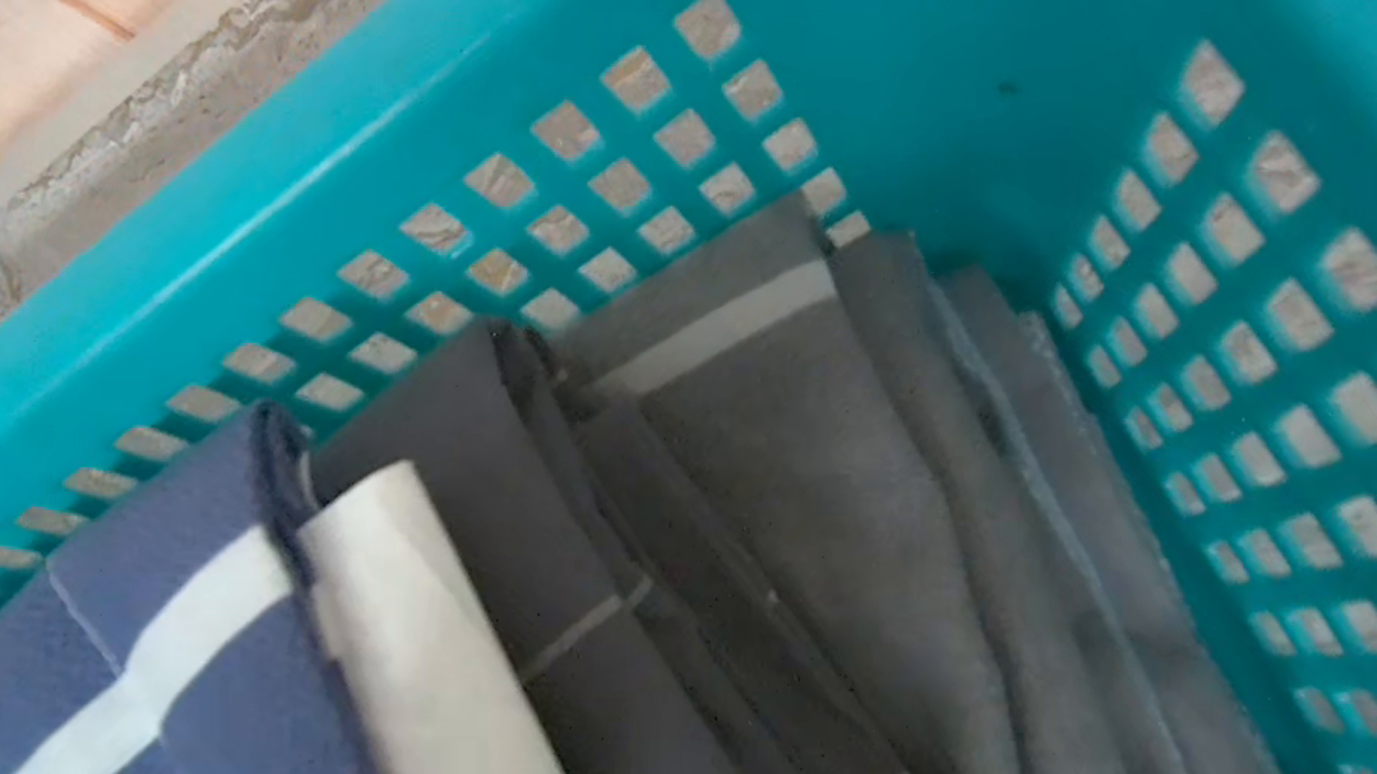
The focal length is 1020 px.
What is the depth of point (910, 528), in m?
0.128
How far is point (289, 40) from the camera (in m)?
0.269
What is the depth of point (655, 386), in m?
0.141
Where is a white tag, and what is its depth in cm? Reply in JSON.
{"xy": [415, 647], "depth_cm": 11.2}
